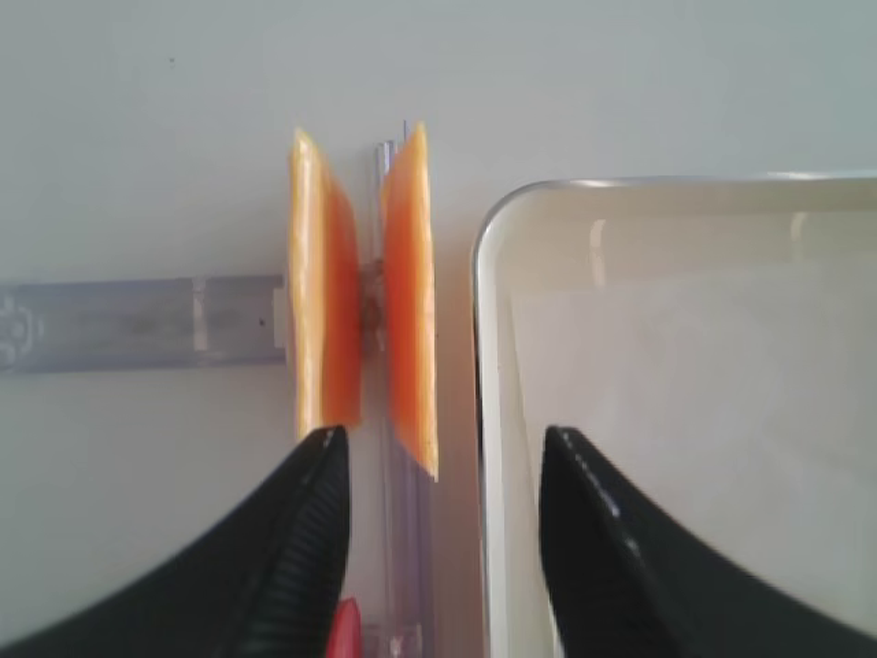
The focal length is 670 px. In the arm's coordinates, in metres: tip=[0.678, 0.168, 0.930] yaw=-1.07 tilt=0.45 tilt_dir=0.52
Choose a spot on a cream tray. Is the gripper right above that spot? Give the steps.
Cream tray: pixel (493, 413)
Spot straight below the gripper: (444, 420)
Gap right in the picture ≈ 0.019 m
Gap up in the picture ≈ -0.006 m
Picture right, in the arm's axes = (cos(yaw), sin(yaw)) = (cos(-1.07), sin(-1.07)) = (0.480, -0.877)
Picture up, in the arm's axes = (-sin(yaw), cos(yaw)) = (0.877, 0.480)
Move = gap right × picture right + gap up × picture up = 0.019 × (0.480, -0.877) + (-0.006) × (0.877, 0.480) = (0.004, -0.020) m
Goal = tip + move = (0.678, 0.168) + (0.004, -0.020) = (0.682, 0.148) m
Length of the move = √(0.004² + (-0.020)²) = 0.02040 m
Lined up (within 0.02 m)? 0.02040 ≥ 0.02, so no
